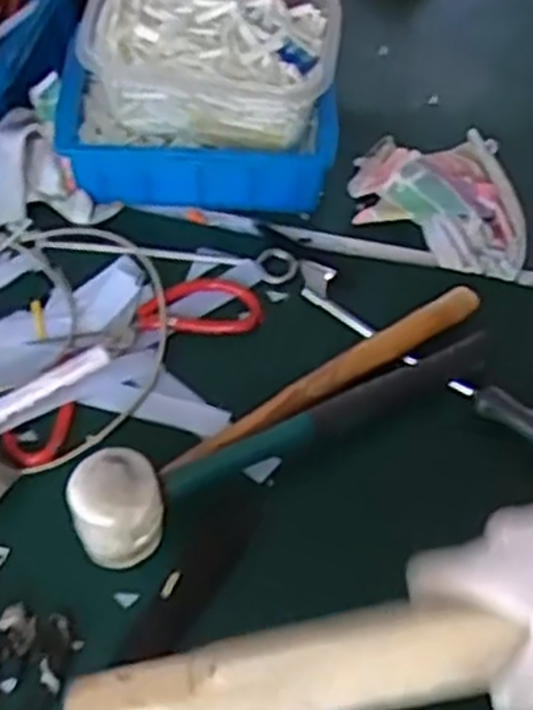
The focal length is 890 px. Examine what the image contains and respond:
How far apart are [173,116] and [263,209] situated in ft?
0.319

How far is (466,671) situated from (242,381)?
291 mm

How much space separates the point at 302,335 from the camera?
621 mm

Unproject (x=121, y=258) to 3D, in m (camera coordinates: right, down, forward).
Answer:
(-0.102, -0.068, 0.641)

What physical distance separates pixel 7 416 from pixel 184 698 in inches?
10.93

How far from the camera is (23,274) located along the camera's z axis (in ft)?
2.112

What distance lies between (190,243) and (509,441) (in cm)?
27.0

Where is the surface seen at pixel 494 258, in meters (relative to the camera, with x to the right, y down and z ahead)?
(0.168, -0.071, 0.644)

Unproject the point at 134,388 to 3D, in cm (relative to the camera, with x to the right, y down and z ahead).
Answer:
(-8.6, 2.2, 59.7)

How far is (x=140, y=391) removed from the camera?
596 millimetres

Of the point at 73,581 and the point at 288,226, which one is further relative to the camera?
the point at 288,226

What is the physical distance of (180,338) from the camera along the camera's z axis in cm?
62.2

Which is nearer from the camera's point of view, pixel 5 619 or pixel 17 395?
pixel 5 619

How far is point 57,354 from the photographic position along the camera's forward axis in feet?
2.001

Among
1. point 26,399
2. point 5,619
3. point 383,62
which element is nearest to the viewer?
point 5,619

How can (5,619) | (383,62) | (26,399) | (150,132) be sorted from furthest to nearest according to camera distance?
(383,62)
(150,132)
(26,399)
(5,619)

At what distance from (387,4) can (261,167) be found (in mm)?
263

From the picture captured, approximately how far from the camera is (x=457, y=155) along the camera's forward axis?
2.256 ft

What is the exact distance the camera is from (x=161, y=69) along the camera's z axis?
586 mm

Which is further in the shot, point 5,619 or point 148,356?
point 148,356

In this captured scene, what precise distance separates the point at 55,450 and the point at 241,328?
149 mm

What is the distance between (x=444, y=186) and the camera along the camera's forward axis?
653 mm

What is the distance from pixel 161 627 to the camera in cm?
51.4
